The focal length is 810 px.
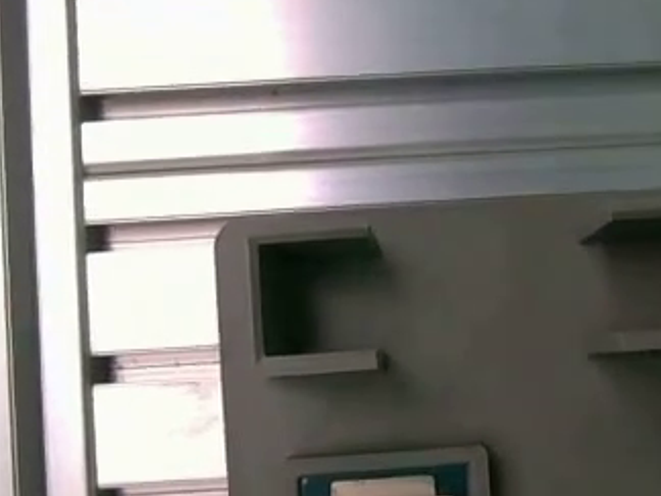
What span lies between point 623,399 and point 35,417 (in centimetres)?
17.6

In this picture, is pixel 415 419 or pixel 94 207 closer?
pixel 415 419

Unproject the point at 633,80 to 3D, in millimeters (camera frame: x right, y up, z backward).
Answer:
(94, 52, -248)

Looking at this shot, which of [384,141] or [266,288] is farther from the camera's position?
[384,141]

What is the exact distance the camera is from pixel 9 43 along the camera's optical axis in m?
0.264

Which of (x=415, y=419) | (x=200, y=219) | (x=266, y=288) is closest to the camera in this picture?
(x=266, y=288)

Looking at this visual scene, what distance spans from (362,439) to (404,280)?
0.159ft

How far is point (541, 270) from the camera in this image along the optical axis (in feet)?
0.772

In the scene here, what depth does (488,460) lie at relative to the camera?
22.9 cm

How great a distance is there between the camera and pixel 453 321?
236 mm

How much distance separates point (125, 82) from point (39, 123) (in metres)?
0.029

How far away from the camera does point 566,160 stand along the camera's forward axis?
9.68 inches

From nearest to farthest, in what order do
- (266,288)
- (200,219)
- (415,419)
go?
1. (266,288)
2. (415,419)
3. (200,219)

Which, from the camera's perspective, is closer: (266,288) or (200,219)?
(266,288)

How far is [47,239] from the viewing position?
0.255m

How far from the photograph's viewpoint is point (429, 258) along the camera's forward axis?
0.239 metres

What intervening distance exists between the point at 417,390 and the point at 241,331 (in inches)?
2.14

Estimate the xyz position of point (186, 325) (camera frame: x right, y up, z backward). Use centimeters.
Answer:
(-4.3, -2.4, -24.9)

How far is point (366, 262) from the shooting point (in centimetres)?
24.1

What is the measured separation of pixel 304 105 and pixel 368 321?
0.070 metres

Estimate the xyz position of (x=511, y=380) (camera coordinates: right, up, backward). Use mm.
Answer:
(53, -39, -232)

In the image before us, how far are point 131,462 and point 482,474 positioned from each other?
0.105m

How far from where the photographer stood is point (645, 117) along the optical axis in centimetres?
24.5
